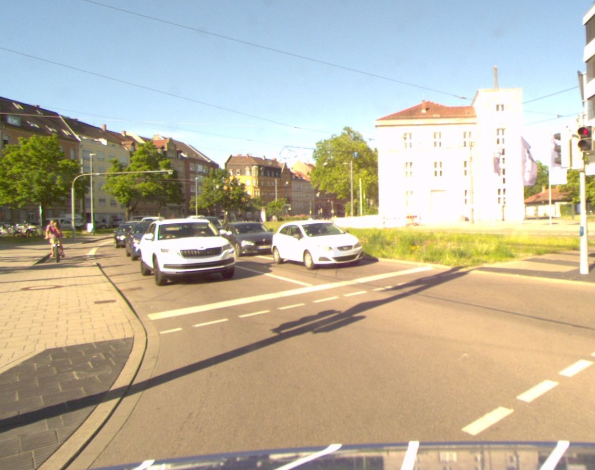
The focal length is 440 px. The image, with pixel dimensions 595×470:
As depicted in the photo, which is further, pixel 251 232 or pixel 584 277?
pixel 251 232

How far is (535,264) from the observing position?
10900 millimetres

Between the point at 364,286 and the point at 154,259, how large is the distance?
511 cm

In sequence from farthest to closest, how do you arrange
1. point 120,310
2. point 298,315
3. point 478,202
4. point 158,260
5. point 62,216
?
point 62,216 → point 478,202 → point 158,260 → point 120,310 → point 298,315

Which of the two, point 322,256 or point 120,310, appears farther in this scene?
point 322,256

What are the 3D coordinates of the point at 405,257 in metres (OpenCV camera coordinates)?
(3.65, 0.75, 14.33)

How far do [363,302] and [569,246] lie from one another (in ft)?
33.5

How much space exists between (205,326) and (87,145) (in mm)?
87264

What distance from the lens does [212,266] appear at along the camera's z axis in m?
11.8

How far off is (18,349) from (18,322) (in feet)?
6.61

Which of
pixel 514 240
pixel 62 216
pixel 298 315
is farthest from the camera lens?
pixel 62 216

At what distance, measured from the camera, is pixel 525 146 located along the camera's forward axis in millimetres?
28656

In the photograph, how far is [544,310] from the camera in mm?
6307

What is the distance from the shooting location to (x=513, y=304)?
6.91 m

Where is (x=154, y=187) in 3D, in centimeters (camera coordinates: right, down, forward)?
(-1837, -673, 6851)

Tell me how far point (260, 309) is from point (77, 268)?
12.2 m

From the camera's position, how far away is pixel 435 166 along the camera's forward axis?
50951 millimetres

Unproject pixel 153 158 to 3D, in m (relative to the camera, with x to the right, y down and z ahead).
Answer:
(-19.37, -11.15, 71.57)

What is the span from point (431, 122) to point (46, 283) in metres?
45.0

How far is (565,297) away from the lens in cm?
700

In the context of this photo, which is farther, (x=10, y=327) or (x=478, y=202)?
(x=478, y=202)

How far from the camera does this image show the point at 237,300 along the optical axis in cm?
1002

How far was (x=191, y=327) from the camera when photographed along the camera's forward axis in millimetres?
7947
